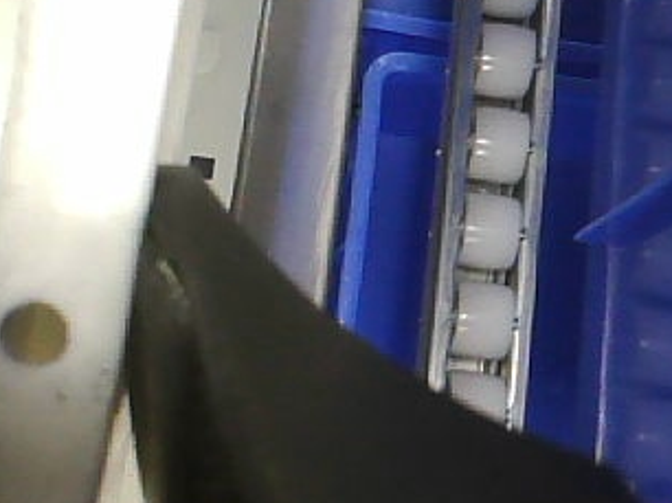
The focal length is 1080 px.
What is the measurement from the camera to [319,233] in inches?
14.21

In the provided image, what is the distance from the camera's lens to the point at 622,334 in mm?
359

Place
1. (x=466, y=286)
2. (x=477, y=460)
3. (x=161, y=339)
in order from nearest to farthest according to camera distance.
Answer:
(x=477, y=460) < (x=161, y=339) < (x=466, y=286)

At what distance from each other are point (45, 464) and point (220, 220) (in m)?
0.029

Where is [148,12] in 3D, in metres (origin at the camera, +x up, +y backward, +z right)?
(0.024, -0.110, -0.019)

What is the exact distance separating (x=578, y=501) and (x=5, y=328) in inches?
2.45

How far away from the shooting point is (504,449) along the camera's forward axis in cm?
6.8

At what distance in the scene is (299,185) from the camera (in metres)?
0.363

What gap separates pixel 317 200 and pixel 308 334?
0.278 metres

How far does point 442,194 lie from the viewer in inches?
16.48

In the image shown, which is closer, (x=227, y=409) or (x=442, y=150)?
(x=227, y=409)

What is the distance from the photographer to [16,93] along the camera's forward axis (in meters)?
0.108

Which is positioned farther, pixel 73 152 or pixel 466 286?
pixel 466 286

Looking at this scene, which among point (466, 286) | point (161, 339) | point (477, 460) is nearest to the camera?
point (477, 460)

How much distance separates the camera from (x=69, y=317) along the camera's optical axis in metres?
0.106

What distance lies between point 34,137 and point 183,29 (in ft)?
0.063

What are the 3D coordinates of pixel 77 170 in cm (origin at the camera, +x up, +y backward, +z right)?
(0.8, -10.7, -2.6)

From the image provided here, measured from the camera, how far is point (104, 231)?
4.20 inches

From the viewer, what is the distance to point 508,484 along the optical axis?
2.49 inches

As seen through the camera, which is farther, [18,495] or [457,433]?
[18,495]

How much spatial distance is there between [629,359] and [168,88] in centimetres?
27.0

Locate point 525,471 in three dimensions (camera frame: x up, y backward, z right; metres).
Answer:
(-0.013, -0.065, 0.011)
